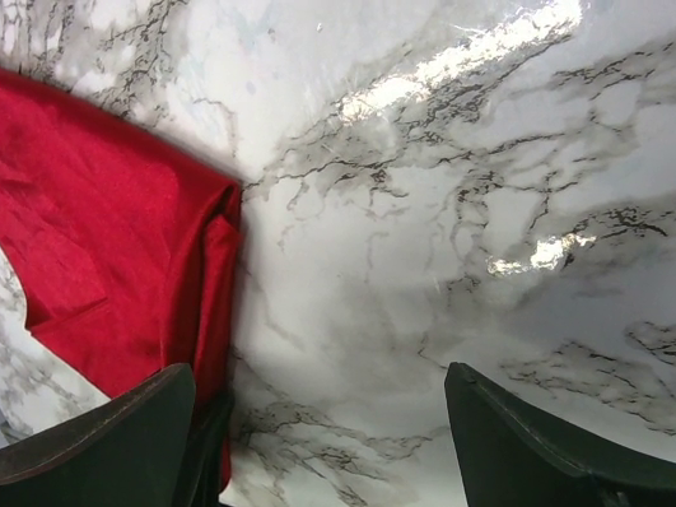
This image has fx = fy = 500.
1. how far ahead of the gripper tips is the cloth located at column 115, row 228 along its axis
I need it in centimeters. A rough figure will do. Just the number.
13
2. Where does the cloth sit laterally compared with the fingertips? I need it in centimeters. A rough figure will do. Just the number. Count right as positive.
-12
